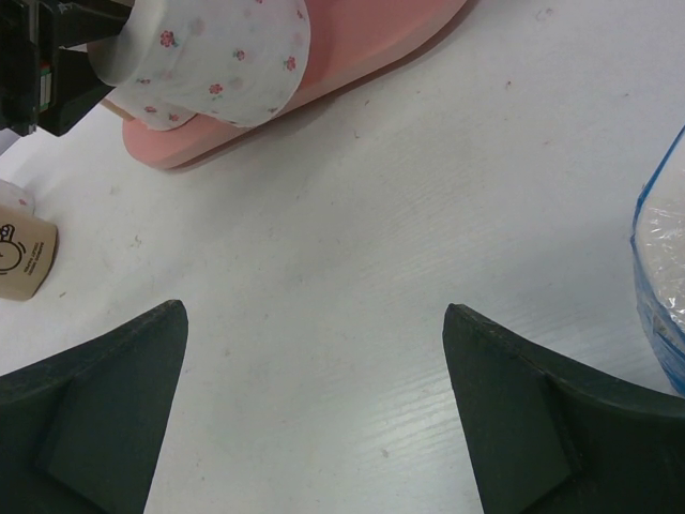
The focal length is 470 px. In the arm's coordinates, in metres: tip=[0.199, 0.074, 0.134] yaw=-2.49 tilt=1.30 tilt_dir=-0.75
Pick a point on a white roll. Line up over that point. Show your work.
White roll: at (201, 54)
Going straight down, the gripper lands at: (448, 366)
Offset right in the picture ≈ -0.097 m
Offset up in the picture ≈ 0.181 m
Picture right, in the arm's axes = (cos(yaw), sin(yaw)) = (cos(-2.49), sin(-2.49)) = (-0.795, -0.606)
Picture up, in the arm's axes = (-sin(yaw), cos(yaw)) = (0.606, -0.795)
Move = offset right · picture right + offset up · picture up = -0.097 · (-0.795, -0.606) + 0.181 · (0.606, -0.795) = (0.187, -0.085) m
New position = tip + move = (0.199, 0.074) + (0.187, -0.085) = (0.386, -0.011) m
Distance to move = √(0.187² + (-0.085)²) = 0.205 m
Lined up already (within 0.02 m)? 0.205 ≥ 0.02, so no
